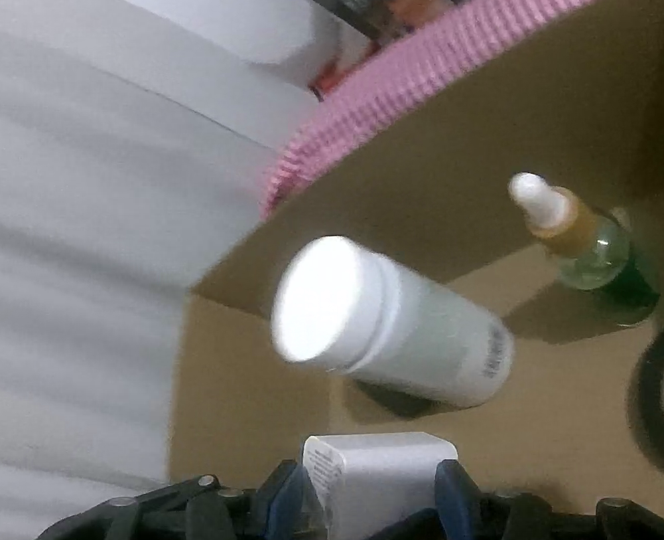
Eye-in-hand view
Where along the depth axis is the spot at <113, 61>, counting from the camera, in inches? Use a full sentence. The spot at <113, 61> sits 47.5in from the camera.
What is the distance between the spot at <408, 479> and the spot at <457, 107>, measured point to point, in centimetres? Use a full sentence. The vector from the spot at <408, 479> to the spot at <457, 107> has a length of 13.2cm.
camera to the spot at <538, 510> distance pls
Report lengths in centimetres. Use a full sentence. Looking through the camera, the spot at <538, 510> is about 8.2cm away.
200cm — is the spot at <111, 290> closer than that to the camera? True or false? true
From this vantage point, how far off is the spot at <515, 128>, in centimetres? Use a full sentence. In camera coordinates, the spot at <515, 128> has a depth of 18.3cm.
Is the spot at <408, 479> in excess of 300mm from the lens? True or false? false
